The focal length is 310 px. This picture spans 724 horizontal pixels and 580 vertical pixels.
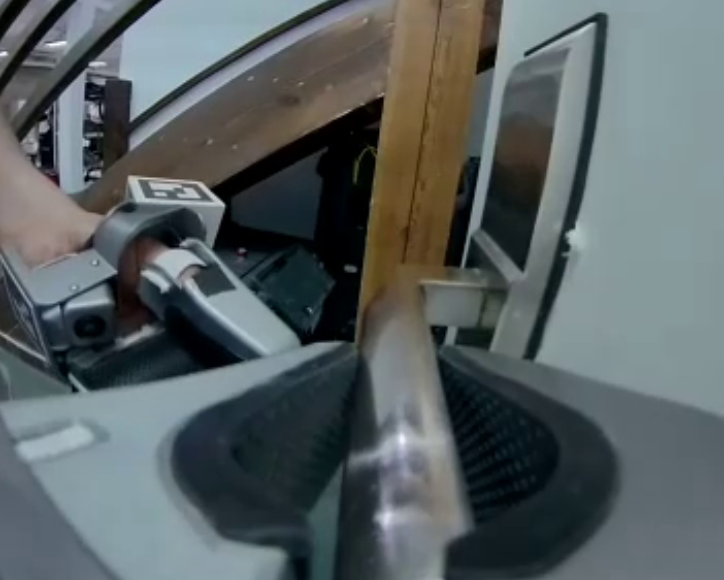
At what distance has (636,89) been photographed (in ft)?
0.18

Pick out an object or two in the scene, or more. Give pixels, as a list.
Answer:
- handle (397, 448)

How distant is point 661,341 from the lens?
0.06 m

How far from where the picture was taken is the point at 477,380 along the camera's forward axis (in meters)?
0.09

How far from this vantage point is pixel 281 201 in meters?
1.39

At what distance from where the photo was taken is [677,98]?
0.141 ft

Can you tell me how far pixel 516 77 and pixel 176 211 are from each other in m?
0.22

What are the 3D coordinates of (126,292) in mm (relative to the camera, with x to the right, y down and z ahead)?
(-149, 10, 182)

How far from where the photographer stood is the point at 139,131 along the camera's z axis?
180.6 centimetres

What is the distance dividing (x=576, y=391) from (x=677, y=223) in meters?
0.05

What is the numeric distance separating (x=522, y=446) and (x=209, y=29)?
7.734ft

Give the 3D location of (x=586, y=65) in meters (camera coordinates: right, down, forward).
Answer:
(0.077, -0.072, 0.070)

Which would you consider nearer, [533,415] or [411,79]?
[533,415]

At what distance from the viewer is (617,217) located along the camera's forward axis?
0.235 ft

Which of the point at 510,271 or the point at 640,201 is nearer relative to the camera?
the point at 640,201

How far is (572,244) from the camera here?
9.4 centimetres

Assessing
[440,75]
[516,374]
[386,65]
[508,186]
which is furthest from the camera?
[386,65]

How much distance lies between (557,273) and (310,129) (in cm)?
62.2
